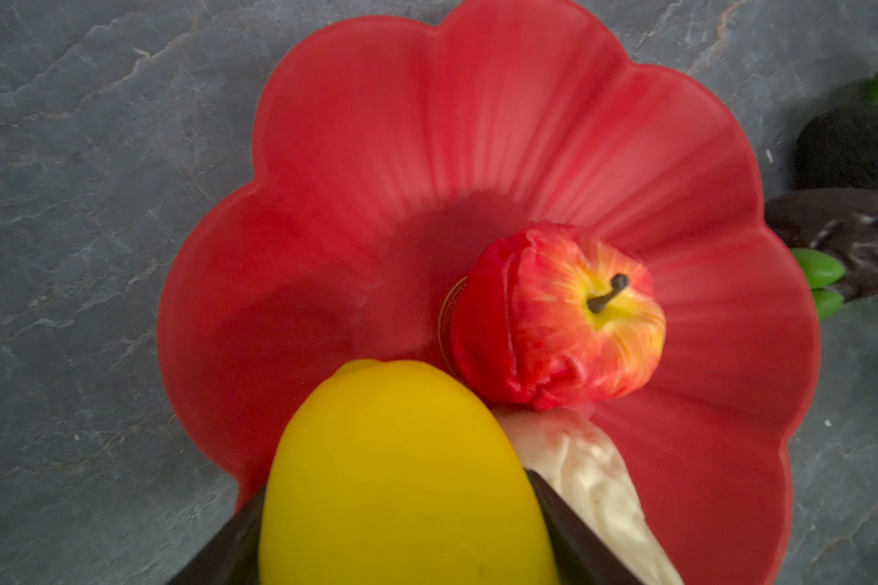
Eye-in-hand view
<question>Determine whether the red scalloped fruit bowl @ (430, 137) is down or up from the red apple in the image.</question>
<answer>up</answer>
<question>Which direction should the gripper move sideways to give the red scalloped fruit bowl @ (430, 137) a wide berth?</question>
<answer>left</answer>
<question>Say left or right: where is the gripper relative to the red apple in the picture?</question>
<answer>left</answer>
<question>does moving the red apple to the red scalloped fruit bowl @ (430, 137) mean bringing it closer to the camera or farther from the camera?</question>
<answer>farther</answer>
